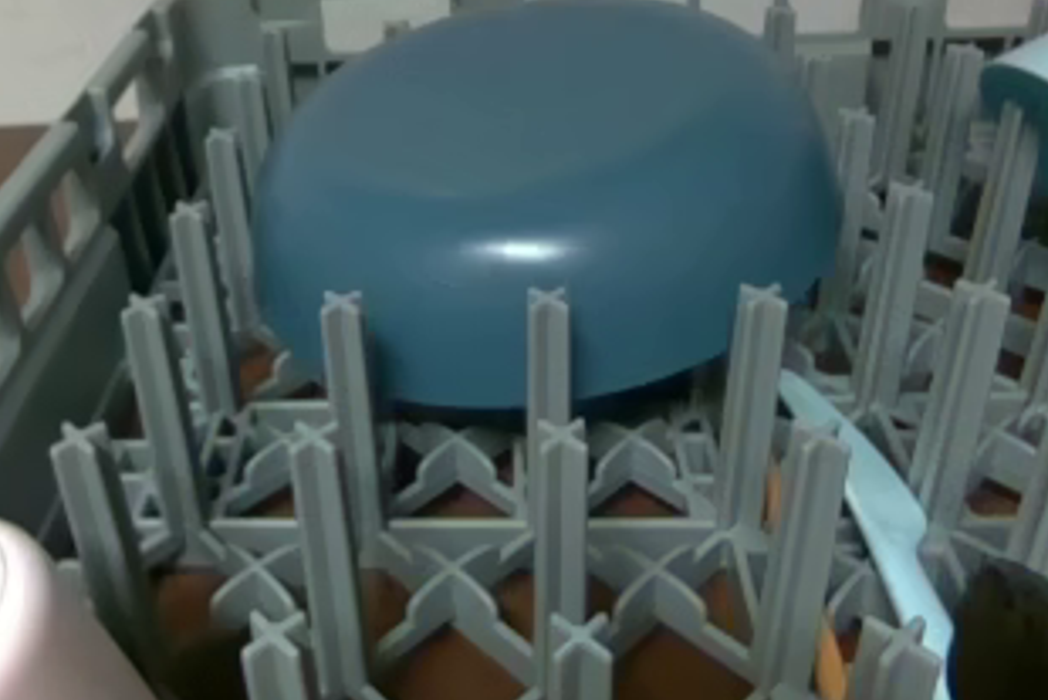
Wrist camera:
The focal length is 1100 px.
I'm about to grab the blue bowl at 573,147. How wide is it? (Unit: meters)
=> 0.173
